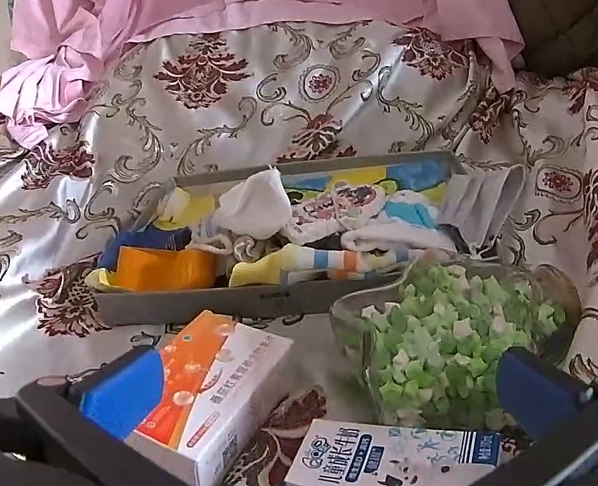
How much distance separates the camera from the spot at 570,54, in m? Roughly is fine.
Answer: 0.72 m
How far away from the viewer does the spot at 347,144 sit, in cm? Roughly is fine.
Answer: 69 cm
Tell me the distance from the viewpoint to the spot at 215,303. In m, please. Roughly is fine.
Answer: 0.43 m
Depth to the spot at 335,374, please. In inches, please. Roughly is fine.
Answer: 15 in
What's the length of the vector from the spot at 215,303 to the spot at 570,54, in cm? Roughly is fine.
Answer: 68 cm
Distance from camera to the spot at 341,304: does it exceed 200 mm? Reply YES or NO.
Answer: YES
